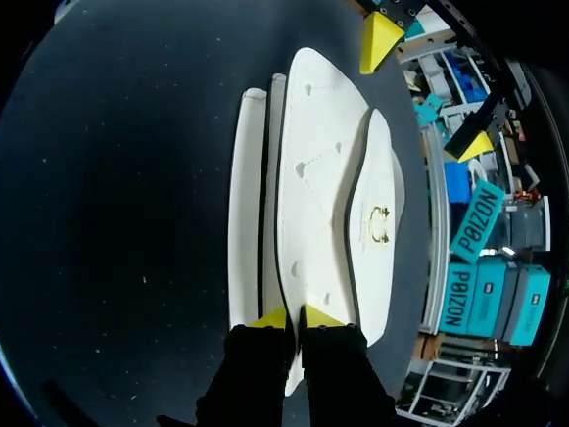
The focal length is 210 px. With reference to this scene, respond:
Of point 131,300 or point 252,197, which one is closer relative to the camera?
point 131,300

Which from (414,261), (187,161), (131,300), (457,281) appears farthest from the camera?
(457,281)

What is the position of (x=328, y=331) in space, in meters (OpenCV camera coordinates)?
(0.018, 0.049, 0.076)

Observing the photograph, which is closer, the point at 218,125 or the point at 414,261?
the point at 218,125

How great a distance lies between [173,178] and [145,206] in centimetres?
2.3

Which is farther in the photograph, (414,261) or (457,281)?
(457,281)

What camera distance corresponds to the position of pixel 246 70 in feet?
0.457

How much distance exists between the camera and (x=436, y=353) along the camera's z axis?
1.984 feet

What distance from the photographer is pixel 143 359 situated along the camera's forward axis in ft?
0.264

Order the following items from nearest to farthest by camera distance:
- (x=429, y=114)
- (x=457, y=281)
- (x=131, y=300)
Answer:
(x=131, y=300) → (x=457, y=281) → (x=429, y=114)

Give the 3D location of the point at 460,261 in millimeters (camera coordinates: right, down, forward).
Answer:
(773, 199, 650)

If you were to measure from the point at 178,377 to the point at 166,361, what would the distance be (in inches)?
0.61

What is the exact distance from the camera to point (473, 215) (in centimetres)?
59.6

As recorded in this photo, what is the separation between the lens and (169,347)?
0.307 feet

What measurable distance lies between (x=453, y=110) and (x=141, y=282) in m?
3.143

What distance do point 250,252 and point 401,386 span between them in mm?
625

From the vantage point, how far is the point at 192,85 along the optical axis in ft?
0.372

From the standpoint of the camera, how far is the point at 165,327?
9.5cm

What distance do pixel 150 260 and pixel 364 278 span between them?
139 millimetres

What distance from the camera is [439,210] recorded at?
28.82 inches

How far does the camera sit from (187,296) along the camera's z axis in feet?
0.350

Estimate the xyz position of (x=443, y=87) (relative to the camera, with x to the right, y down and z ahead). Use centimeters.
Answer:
(215.0, -182.5, 184.9)

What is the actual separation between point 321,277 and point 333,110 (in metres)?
0.111
